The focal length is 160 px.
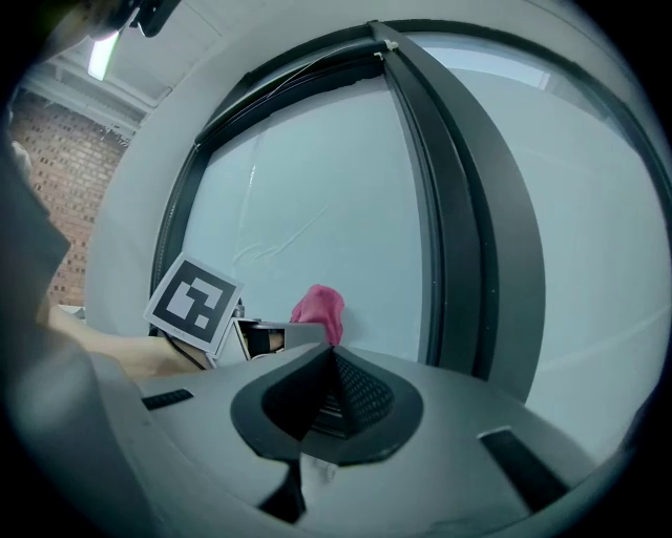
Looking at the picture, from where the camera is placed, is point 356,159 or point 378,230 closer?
point 378,230

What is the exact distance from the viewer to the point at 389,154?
25.3cm

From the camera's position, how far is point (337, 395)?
3.65 inches

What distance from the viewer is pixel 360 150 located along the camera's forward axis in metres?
0.275

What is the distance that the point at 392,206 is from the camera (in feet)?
0.782

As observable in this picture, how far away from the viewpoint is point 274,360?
0.250 feet

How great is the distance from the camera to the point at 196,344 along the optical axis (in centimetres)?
9.1

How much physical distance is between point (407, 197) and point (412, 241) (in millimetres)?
76

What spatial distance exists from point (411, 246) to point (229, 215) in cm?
45.7

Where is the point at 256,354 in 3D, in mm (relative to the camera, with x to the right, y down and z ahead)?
(-76, 89, 137)

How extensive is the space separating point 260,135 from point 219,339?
24.45 inches

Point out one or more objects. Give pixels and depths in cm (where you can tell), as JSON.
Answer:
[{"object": "brick wall", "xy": [63, 180]}, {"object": "cloth", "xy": [317, 310], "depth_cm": 21.3}]

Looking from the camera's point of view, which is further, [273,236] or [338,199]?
[273,236]

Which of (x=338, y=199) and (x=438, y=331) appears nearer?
(x=438, y=331)

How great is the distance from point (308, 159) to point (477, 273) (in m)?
0.375

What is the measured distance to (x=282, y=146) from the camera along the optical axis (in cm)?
36.2

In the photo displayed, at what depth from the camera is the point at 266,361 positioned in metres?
0.074

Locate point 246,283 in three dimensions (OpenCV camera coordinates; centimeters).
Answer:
(-19.1, 3.8, 32.4)
